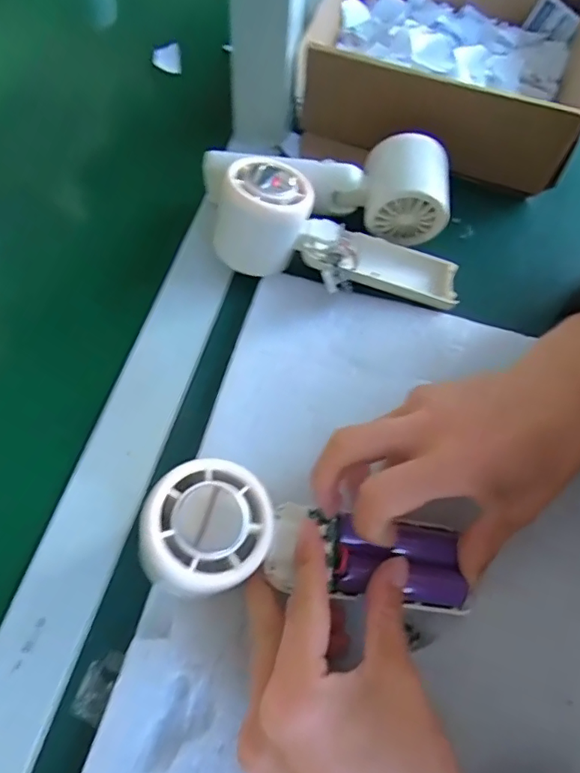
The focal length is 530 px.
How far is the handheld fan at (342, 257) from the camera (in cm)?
34.9
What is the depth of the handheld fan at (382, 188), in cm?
36.6
